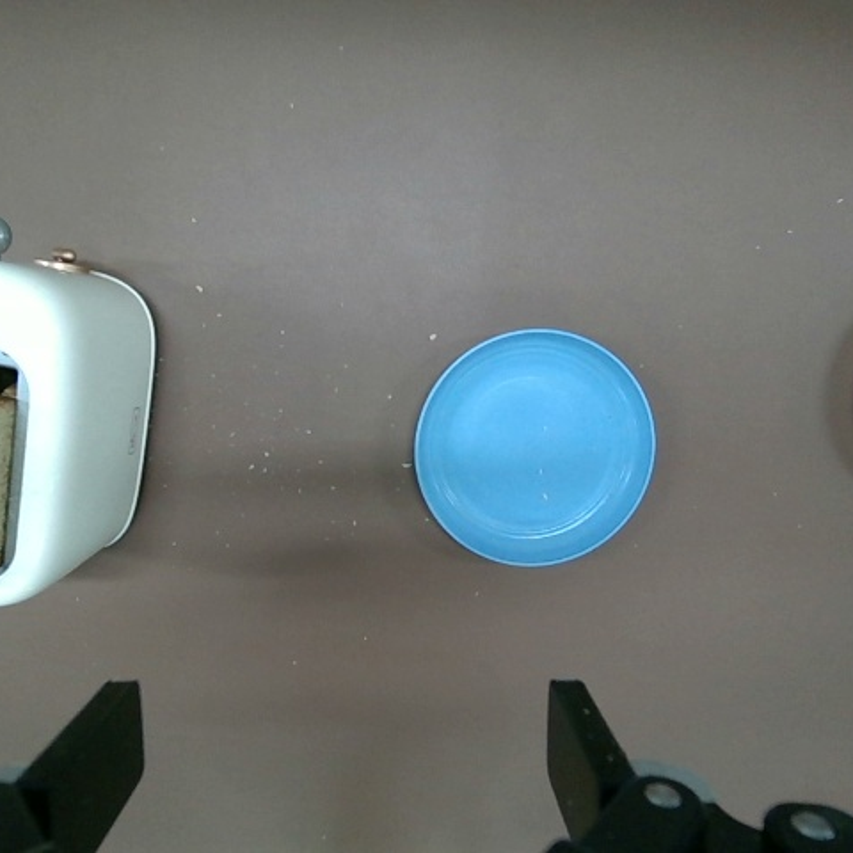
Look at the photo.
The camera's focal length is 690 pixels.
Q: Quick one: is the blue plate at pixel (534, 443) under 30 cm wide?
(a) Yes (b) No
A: (a)
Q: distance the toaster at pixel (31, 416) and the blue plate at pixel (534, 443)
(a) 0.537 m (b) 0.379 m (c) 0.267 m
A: (b)
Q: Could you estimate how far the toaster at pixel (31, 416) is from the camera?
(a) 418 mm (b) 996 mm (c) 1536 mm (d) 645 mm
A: (a)
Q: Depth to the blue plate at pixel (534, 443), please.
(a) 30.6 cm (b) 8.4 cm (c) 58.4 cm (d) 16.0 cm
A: (c)
